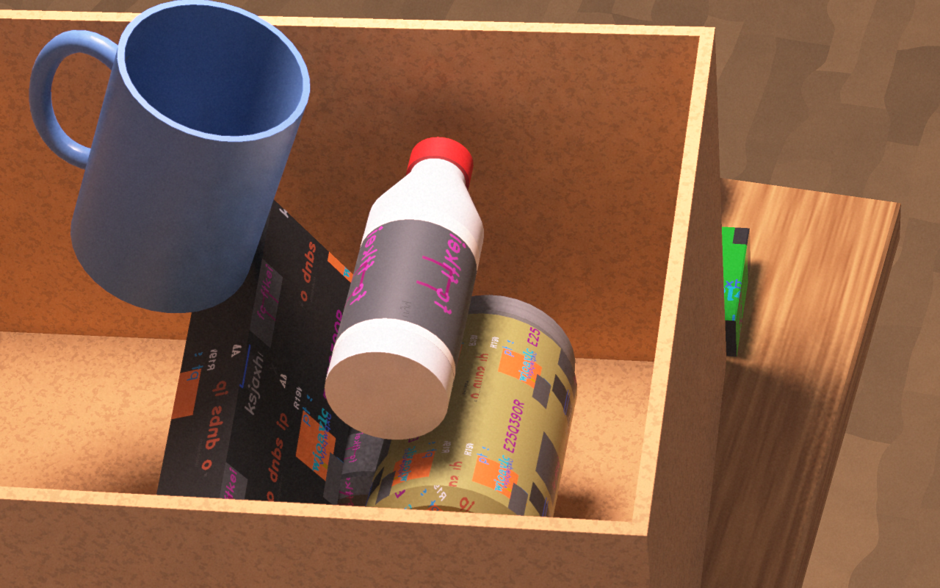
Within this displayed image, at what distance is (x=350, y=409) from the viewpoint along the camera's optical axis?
3.739ft

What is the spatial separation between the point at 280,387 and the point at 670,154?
8.52 inches

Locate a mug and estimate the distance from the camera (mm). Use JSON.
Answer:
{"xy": [165, 176], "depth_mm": 1121}

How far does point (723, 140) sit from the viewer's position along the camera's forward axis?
8.305ft

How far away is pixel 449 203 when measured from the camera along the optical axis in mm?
1184

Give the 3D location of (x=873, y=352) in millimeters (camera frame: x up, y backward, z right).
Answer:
(-51, -2318, 354)

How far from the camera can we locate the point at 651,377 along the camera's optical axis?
1349mm

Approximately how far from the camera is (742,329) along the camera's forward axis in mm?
1371

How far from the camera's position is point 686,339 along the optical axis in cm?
112.4

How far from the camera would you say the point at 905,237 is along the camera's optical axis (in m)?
2.42

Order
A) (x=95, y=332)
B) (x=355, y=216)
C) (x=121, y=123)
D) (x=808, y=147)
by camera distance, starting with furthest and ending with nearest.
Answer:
(x=808, y=147) > (x=95, y=332) > (x=355, y=216) > (x=121, y=123)

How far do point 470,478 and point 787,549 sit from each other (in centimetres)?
20.7

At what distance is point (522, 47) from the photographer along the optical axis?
122.0 centimetres

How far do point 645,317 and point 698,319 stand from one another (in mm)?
153

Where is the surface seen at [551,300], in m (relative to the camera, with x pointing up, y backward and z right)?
(-0.004, -1.336, 0.041)

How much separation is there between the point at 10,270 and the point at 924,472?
41.45 inches

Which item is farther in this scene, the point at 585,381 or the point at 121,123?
the point at 585,381

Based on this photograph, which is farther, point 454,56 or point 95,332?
point 95,332
